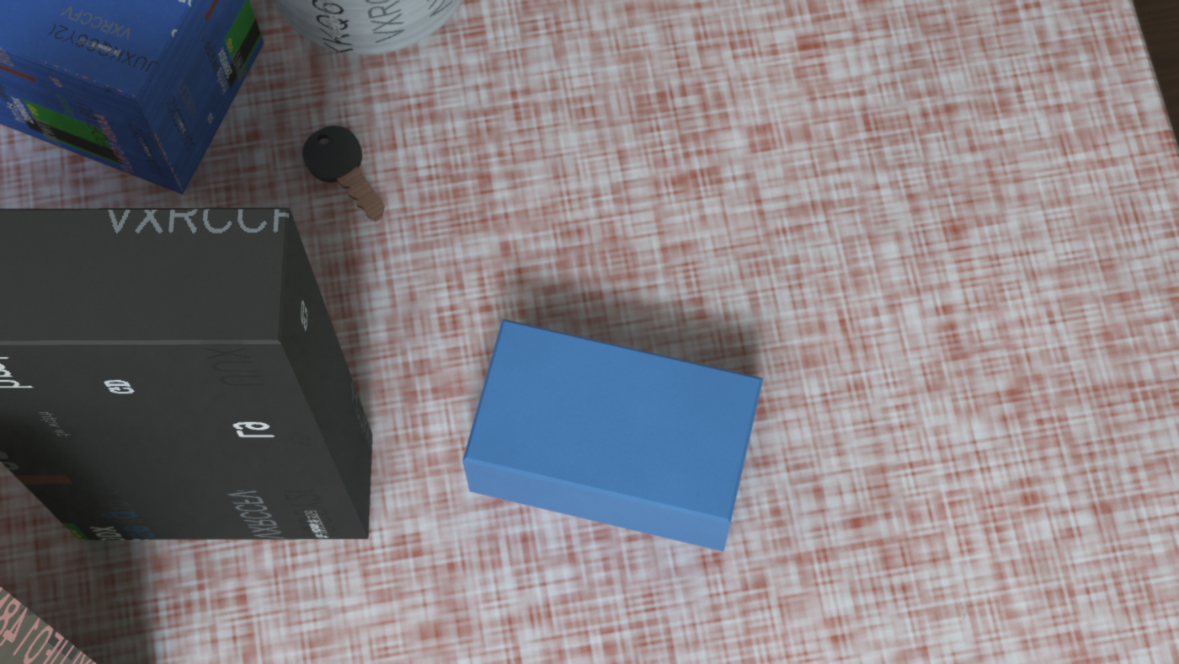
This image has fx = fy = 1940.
<question>Which has the lower depth value, the box near column 177, row 377 or point column 203, row 140?</question>
<answer>Should be the box near column 177, row 377.</answer>
<question>How much is the distance from the box near column 177, row 377 to the key near column 342, row 166?</question>
<answer>207 mm or so.</answer>
<question>Give the depth of point column 568, row 88 relative to the camera.</question>
<answer>698 mm.</answer>
<question>What's the range from the camera to point column 666, row 408?</question>
<answer>I'd say 616 mm.</answer>
<question>Give the depth of the key near column 342, row 166 relative to the camera.</question>
<answer>It's 684 mm away.</answer>
<question>What's the range from the camera to point column 166, row 46?</question>
<answer>That's 624 mm.</answer>
<question>Relative to the camera, is point column 260, row 430 farther off than point column 898, row 179? (yes/no)</question>
<answer>no</answer>
